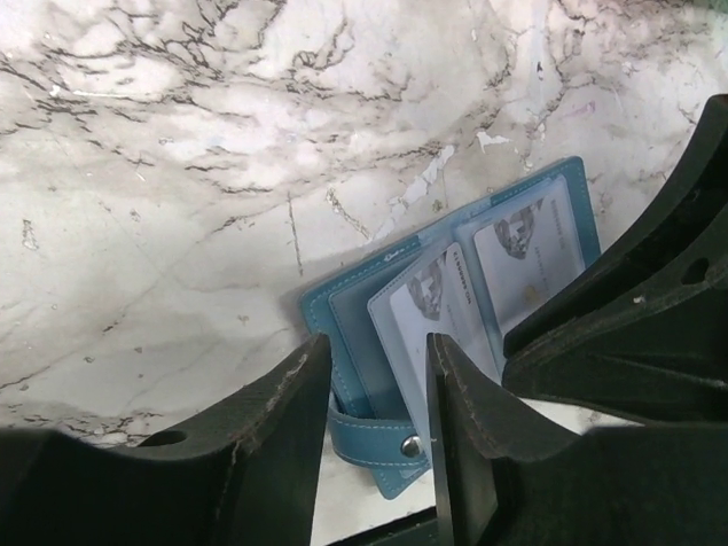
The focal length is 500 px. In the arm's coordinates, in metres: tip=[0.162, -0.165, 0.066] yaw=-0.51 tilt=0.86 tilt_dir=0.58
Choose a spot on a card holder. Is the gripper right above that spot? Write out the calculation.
Card holder: at (370, 424)
Where the gripper would land: (322, 313)
Gap right in the image ≈ 0.012 m
Gap up in the image ≈ -0.042 m
Image right, in the arm's axes = (cos(yaw), sin(yaw)) = (cos(-0.51), sin(-0.51)) = (0.873, -0.488)
Image up, in the arm's axes = (-sin(yaw), cos(yaw)) = (0.488, 0.873)
Move = gap right · image right + gap up · image up = 0.012 · (0.873, -0.488) + (-0.042) · (0.488, 0.873) = (-0.010, -0.043) m
Target = tip + move = (0.162, -0.165) + (-0.010, -0.043) = (0.152, -0.208) m
Distance to move = √((-0.010)² + (-0.043)²) = 0.044 m
Lined up (within 0.02 m)? 0.044 ≥ 0.02, so no
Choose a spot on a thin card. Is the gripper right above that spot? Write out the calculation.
Thin card: at (526, 247)
Where the gripper would land: (322, 313)
Gap right in the image ≈ 0.098 m
Gap up in the image ≈ 0.023 m
Image right, in the arm's axes = (cos(yaw), sin(yaw)) = (cos(-0.51), sin(-0.51)) = (0.873, -0.488)
Image up, in the arm's axes = (-sin(yaw), cos(yaw)) = (0.488, 0.873)
Move = gap right · image right + gap up · image up = 0.098 · (0.873, -0.488) + 0.023 · (0.488, 0.873) = (0.097, -0.028) m
Target = tip + move = (0.162, -0.165) + (0.097, -0.028) = (0.259, -0.193) m
Distance to move = √(0.097² + (-0.028)²) = 0.101 m
Lined up (within 0.02 m)? 0.101 ≥ 0.02, so no
